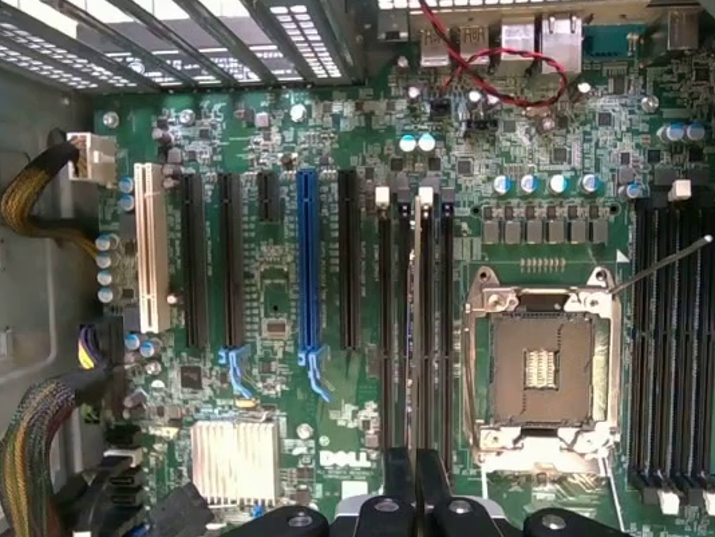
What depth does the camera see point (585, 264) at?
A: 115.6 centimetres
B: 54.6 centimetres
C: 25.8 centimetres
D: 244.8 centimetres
C
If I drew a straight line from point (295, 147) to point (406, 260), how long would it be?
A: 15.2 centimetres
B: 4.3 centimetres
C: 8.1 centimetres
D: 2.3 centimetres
C
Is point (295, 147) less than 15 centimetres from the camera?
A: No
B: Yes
A
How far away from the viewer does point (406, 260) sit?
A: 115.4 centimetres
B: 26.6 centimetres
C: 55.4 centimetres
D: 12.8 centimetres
B
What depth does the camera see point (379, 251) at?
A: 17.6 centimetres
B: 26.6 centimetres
B
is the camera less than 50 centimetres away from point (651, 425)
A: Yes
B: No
A
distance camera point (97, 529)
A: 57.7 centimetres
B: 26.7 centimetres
B
